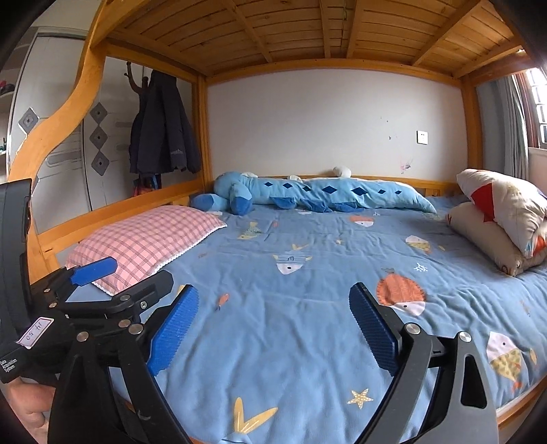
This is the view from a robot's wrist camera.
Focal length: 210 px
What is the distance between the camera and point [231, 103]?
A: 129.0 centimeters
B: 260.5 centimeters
A
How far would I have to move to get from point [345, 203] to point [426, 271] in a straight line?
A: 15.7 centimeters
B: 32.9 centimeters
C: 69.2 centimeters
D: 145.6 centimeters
C
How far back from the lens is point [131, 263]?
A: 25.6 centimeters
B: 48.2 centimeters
B
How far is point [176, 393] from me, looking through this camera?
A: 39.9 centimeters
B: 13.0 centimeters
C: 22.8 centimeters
C
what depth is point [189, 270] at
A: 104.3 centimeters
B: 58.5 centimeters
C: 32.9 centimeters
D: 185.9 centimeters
B
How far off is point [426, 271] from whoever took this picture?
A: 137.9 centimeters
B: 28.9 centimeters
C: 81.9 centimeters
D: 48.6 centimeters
D
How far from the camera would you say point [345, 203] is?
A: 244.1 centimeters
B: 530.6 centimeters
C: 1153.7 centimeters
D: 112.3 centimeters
D
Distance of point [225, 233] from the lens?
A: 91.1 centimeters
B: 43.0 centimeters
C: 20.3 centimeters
A
